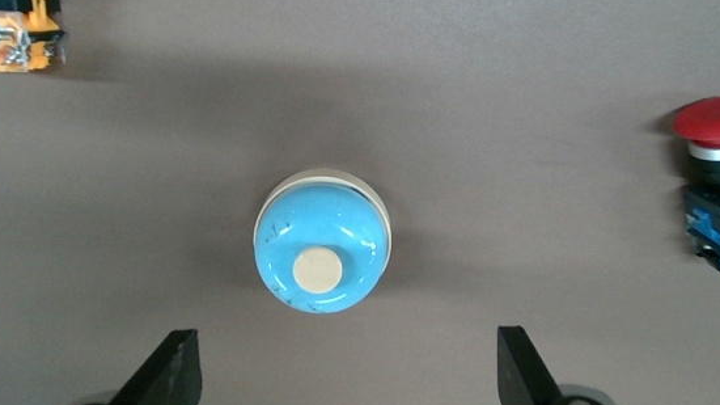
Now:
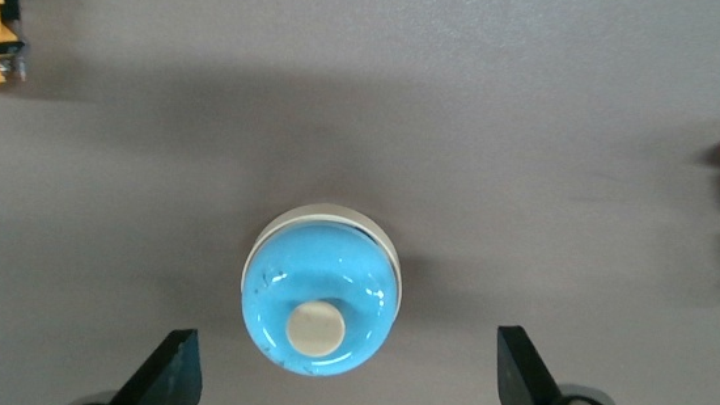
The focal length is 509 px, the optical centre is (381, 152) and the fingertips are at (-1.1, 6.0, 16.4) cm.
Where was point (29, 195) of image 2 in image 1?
[70, 164]
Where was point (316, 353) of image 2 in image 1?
[318, 290]
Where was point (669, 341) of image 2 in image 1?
[625, 287]
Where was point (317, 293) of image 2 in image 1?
[319, 241]
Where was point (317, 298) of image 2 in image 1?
[319, 245]
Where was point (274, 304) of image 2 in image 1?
[282, 251]
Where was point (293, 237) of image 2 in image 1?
[298, 195]
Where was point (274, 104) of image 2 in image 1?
[280, 82]
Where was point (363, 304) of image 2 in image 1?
[357, 252]
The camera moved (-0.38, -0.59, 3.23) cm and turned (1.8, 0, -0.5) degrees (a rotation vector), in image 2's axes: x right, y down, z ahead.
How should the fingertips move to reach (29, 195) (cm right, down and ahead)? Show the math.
In image 1: (70, 164)
Lens distortion: small
With the camera's turn undone = (70, 164) rotated by (-1.8, 0, 0.5) degrees = (69, 177)
Disparity in x = 69 - 29 = 40 px
Pixels from centre = 69 - 381 = -312 px
Depth = (focal length * move right - pixels from centre * move ahead) / disparity = (509 * (-0.38) - (-312) * 3.23) / 40 = (-193.42 - (-1007.76)) / 40 = 814.34 / 40 = 20.4 cm
Right of the camera: about -14.3 cm
Down from the camera: about 1.8 cm
From the fingertips = (right, down, depth) - fingertips = (-14.3, 1.8, 20.4) - (-1.1, 6.0, 16.4) = (-13.2, -4.2, 4.0) cm
Between the fingers? no
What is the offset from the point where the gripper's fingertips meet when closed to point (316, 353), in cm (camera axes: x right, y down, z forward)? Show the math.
In image 1: (318, 290)
Lens distortion: small
With the camera's turn undone = (318, 290) rotated by (-1.8, 0, 0.5) degrees = (316, 307)
Disparity in y = 307 - 353 = -46 px
Pixels from centre = 307 - 152 = 155 px
Depth = (focal length * move down - pixels from centre * move ahead) / disparity = (509 * (-0.59) - 155 * 3.23) / (-46) = (-300.31 - 500.65) / (-46) = -800.96 / (-46) = 17.4 cm
Right of the camera = (x - centre x) * depth / focal length = (316 - 381) * 17.4 / 509 = -2.2 cm
Down from the camera = (y - centre y) * depth / focal length = (353 - 152) * 17.4 / 509 = 6.9 cm
From the fingertips = (right, down, depth) - fingertips = (-2.2, 6.9, 17.4) - (-1.1, 6.0, 16.4) = (-1.1, 0.9, 1.0) cm
Between the fingers? maybe
